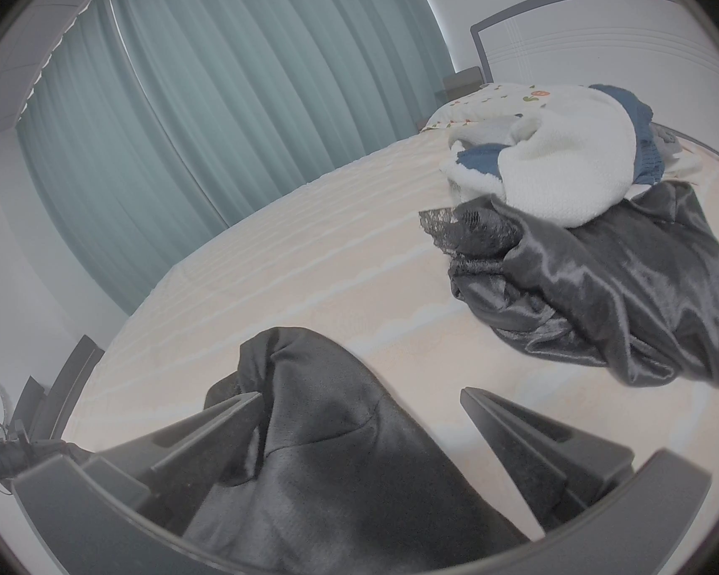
Camera distance of the surface at 425,284? Round it. Spell it out.
Seven inches

What depth would a depth sensor at the camera report for the surface at 478,468? Round it. Spell it out.
Three inches

Distance of the surface at 508,172 relative to the surface at 345,373? Round it. Spell it out.
Seven inches

Okay, the surface at 336,204 versus the surface at 345,373: which one's closer to the camera?
The surface at 345,373

Could you estimate how far the surface at 292,375 is from the camera? Round it. Spell it out.
Six inches

